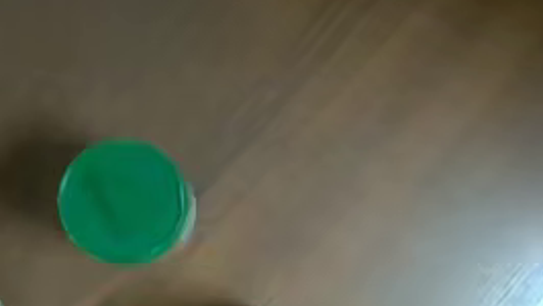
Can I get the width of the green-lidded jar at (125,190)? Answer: 2.7 in
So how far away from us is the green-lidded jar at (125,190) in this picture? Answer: 13.6 in
